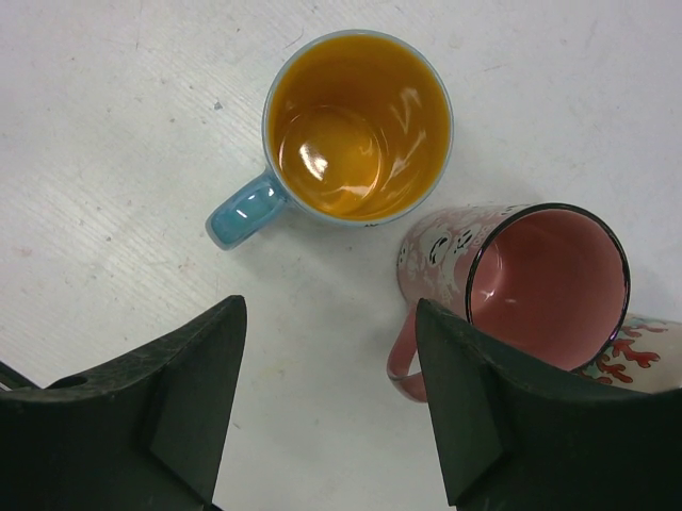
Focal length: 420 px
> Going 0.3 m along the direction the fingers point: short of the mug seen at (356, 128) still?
nope
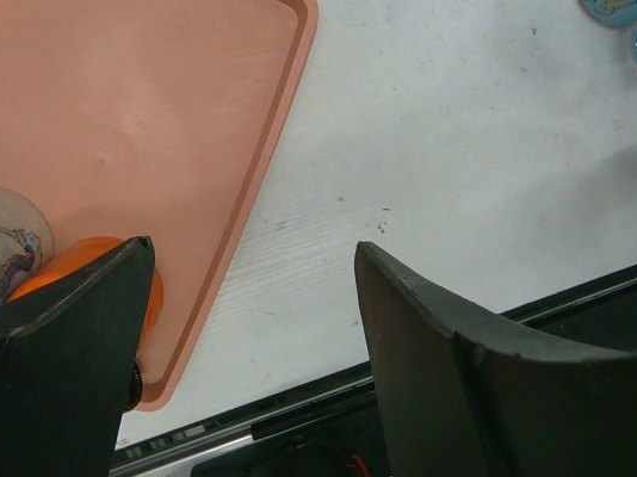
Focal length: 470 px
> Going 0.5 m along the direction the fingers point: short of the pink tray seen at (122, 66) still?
nope
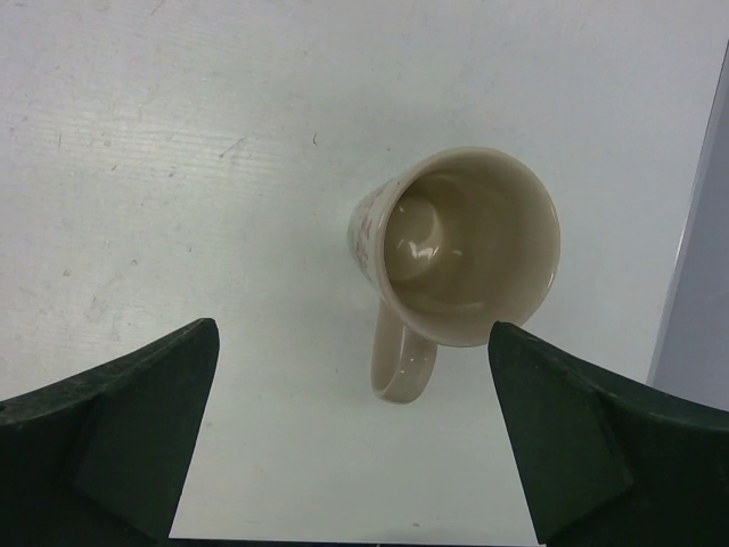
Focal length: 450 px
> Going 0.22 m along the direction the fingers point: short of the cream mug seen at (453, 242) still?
nope
